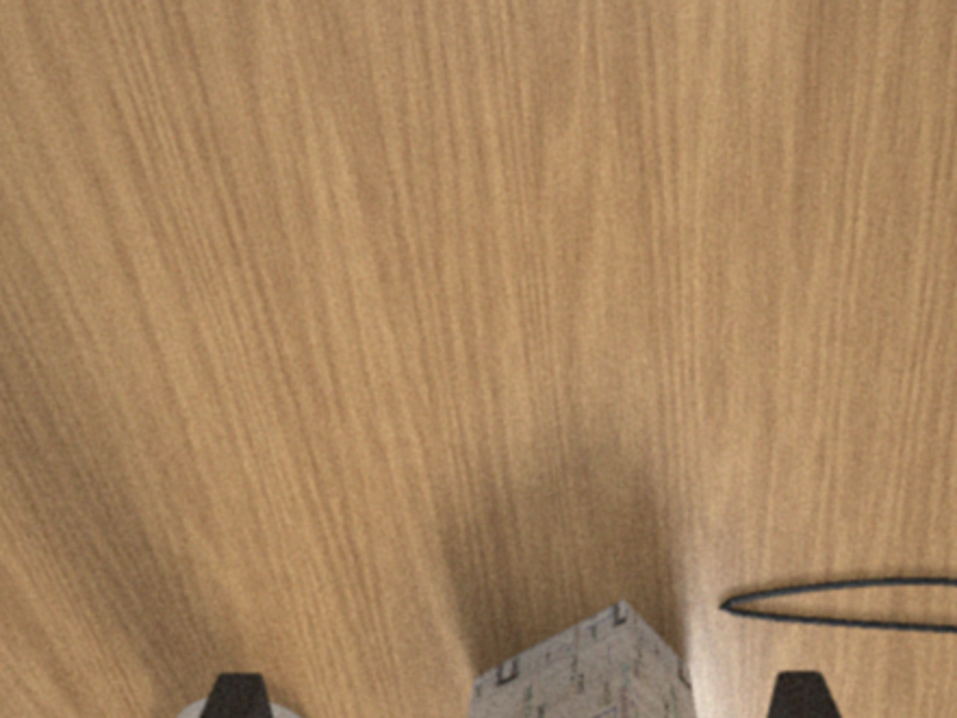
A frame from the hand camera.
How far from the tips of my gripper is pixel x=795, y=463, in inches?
7.4 inches
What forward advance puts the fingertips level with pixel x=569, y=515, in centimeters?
15.3 centimeters
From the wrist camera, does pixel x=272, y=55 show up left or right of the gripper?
Left
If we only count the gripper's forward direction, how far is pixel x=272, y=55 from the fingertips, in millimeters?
165 millimeters
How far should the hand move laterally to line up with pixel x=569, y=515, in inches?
0.9 inches to the right
